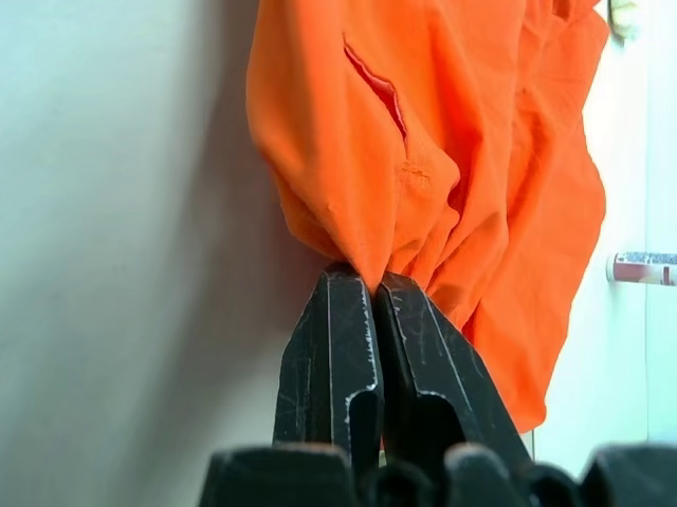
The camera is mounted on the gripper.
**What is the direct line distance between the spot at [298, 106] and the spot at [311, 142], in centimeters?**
Best guess: 0.8 cm.

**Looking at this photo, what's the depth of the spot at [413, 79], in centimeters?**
11.8 cm or so.

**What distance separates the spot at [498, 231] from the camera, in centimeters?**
13.0 cm or so.

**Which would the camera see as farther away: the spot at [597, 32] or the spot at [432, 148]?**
The spot at [597, 32] is the farther one.

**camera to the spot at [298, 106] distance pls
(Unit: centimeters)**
The camera is 8.1 cm from the spot at [298, 106].

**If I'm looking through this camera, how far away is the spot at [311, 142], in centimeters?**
7.9 cm.

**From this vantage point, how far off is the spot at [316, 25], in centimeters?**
About 7.9 cm from the camera.

